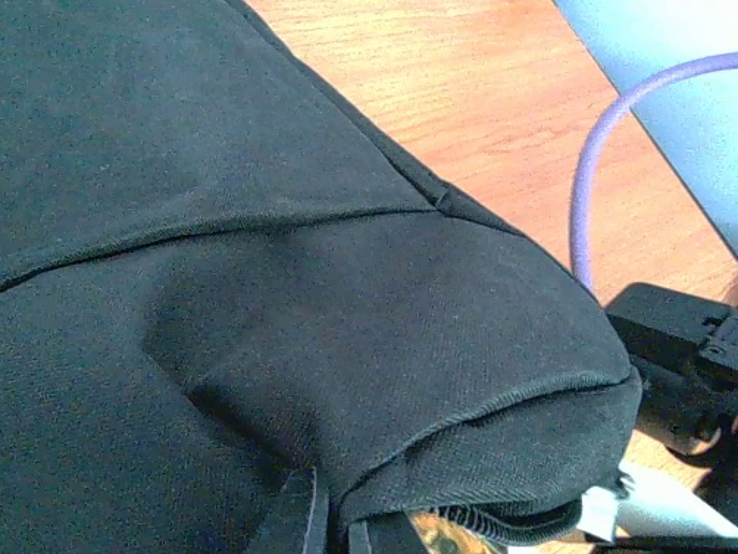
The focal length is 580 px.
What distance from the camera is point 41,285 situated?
173mm

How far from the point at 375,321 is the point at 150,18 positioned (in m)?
0.168

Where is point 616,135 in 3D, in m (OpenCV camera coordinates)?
(0.230, -0.131, 0.553)

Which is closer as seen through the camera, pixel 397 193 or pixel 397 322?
pixel 397 322

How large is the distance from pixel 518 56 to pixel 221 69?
39.5cm

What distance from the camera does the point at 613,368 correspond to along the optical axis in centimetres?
12.9

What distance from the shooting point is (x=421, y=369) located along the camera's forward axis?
0.116m

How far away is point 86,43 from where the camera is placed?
215 mm

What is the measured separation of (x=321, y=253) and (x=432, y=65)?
14.28 inches

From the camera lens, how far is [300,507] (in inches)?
3.01

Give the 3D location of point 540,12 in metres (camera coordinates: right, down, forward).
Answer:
(0.172, -0.266, 0.595)

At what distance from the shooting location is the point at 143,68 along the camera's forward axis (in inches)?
8.49

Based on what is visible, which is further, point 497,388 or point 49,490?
point 49,490

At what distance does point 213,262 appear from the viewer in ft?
0.599

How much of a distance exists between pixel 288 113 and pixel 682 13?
1.748 feet

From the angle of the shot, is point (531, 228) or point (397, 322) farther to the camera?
point (531, 228)

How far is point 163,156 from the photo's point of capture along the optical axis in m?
0.201
